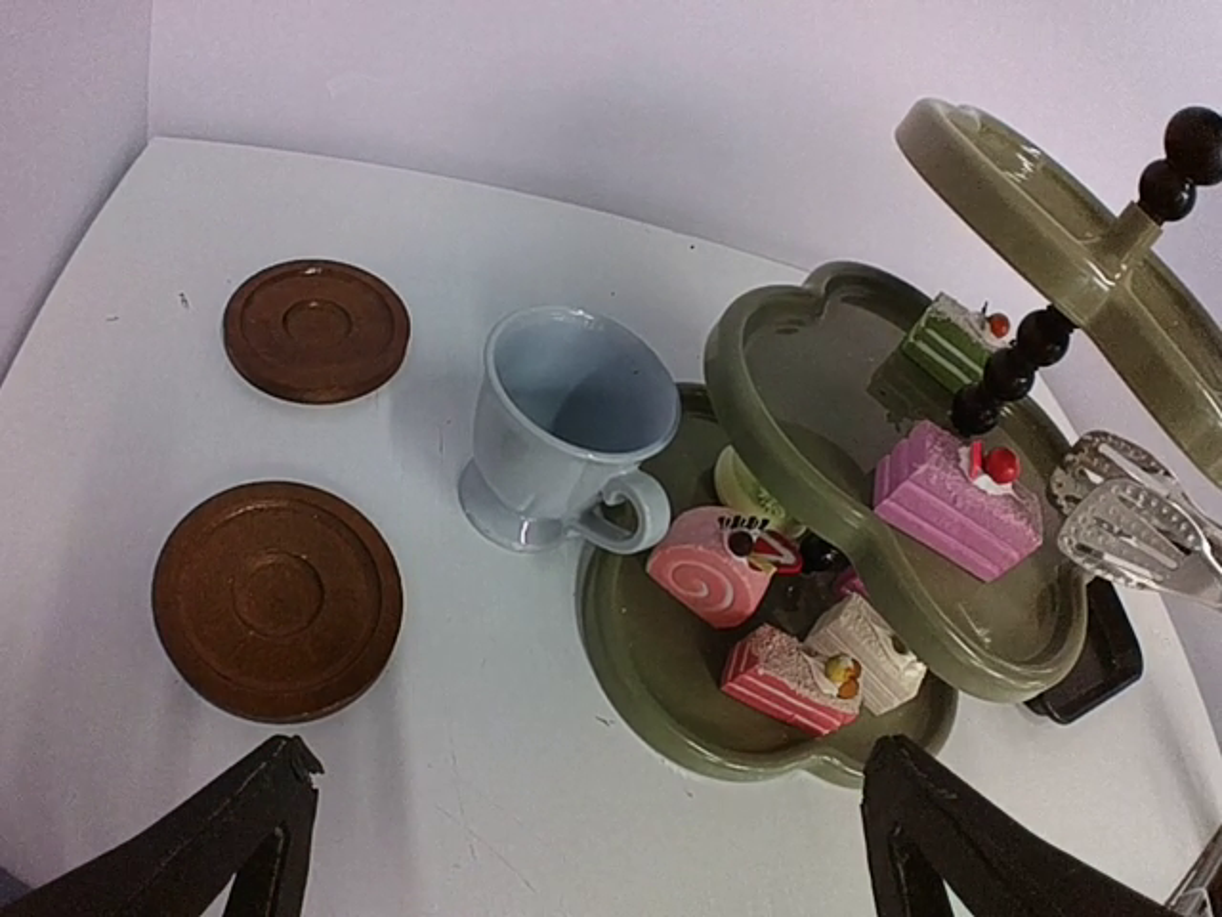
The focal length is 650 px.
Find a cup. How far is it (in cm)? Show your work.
Pixel: (579, 402)
Endpoints: (560, 541), (582, 311)
Size in the image = √((582 - 560)² + (541 - 311)²) = 231 px
Real size ≈ 11.4 cm
Distance from the camera = focal length · real size / size in the image = 650 · 11.4 / 231 = 32.1 cm
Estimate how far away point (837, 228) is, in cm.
62.2
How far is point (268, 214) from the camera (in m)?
0.397
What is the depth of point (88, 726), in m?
0.184
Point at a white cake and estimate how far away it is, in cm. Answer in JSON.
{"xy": [854, 631], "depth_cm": 31.2}
